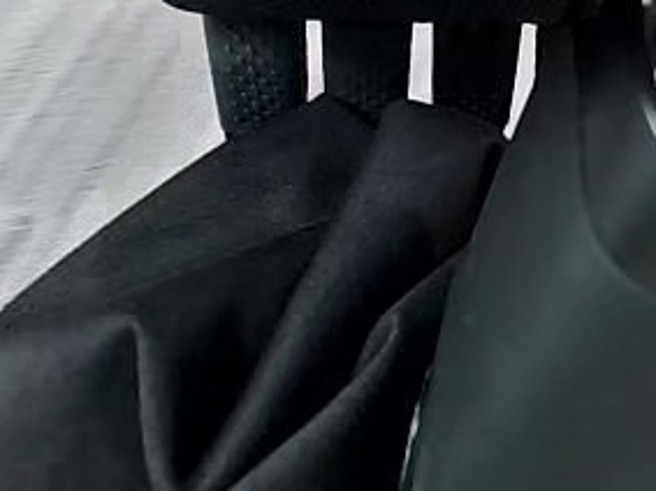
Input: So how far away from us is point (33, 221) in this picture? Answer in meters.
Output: Roughly 0.600m.
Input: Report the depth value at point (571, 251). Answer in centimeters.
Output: Looks like 6.5cm.
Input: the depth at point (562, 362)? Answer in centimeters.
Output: Its depth is about 6.9cm.
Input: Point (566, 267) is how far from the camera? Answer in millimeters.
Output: It's about 65mm away.
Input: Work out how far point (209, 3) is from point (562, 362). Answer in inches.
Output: Estimated: 2.2in.
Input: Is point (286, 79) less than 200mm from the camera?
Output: Yep
